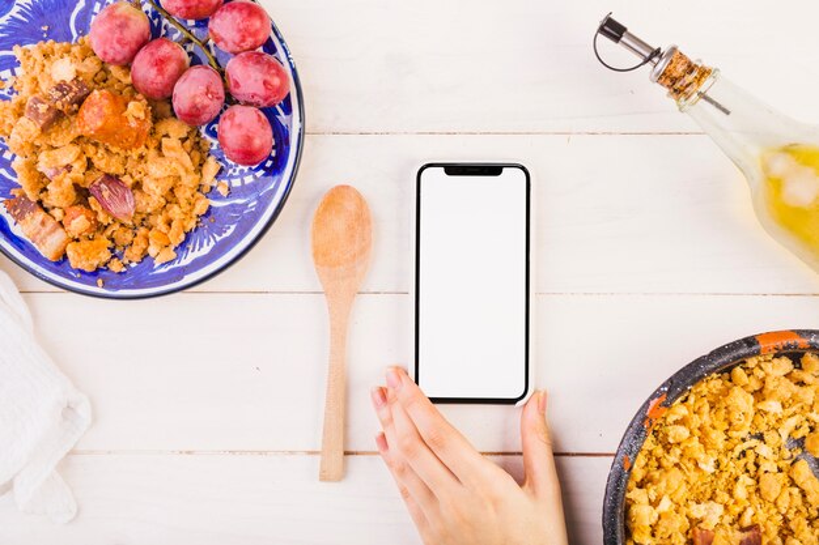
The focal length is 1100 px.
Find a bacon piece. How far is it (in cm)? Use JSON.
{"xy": [111, 120], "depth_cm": 58.5}
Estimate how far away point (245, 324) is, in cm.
66.3
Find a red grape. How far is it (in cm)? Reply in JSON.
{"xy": [257, 79], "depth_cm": 59.2}
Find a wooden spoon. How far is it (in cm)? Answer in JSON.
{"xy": [339, 290], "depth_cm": 65.0}
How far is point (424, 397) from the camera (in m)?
0.65
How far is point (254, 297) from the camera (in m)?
0.66
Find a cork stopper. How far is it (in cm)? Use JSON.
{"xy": [683, 76], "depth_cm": 59.1}
